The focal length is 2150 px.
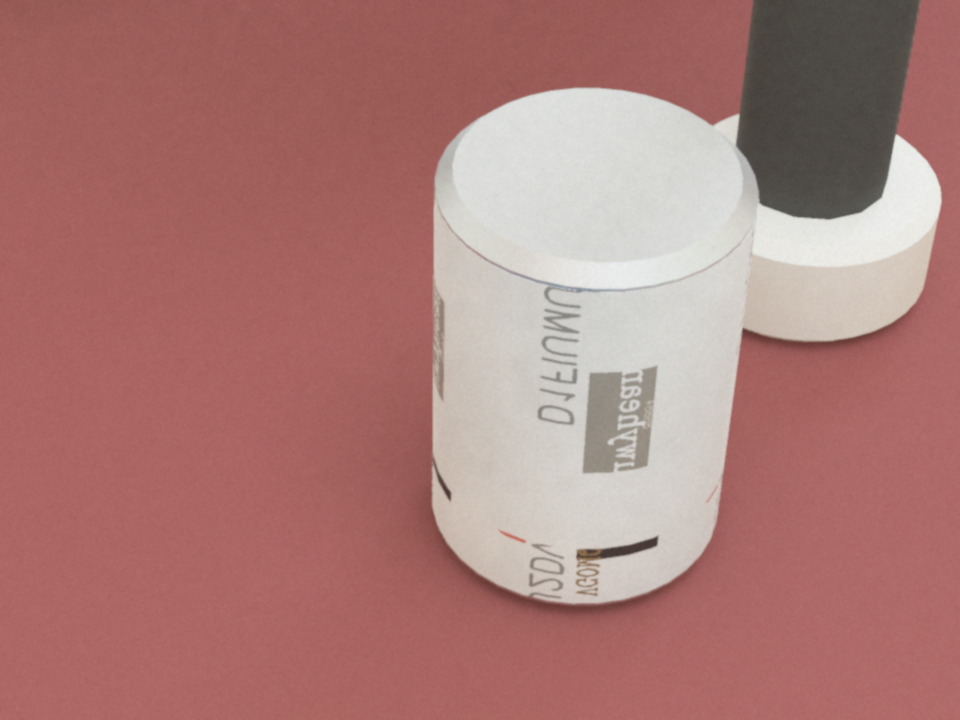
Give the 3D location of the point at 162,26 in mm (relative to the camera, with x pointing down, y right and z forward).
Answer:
(-113, -108, 728)

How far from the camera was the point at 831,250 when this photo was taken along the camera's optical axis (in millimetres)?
589

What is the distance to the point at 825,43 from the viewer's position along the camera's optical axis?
0.560 m

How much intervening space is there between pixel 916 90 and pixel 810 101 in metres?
0.148

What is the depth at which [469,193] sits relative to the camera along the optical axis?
1.576ft

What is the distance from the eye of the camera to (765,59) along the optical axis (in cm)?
57.6

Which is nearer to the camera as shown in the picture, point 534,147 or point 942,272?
point 534,147

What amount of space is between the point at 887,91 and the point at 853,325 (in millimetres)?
69

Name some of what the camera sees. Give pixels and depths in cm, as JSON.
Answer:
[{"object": "can", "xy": [586, 341], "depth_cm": 47.3}]

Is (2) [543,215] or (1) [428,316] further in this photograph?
(1) [428,316]

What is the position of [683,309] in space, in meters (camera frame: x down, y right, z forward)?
(-0.011, 0.045, 0.473)

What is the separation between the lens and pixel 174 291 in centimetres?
62.4

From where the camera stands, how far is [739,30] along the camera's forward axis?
733 millimetres

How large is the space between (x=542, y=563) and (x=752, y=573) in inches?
2.32

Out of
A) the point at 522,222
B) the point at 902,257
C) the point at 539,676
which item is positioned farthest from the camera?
the point at 902,257

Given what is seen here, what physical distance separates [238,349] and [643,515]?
147mm

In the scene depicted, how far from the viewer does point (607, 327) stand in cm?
47.0

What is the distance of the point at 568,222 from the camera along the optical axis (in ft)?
1.553
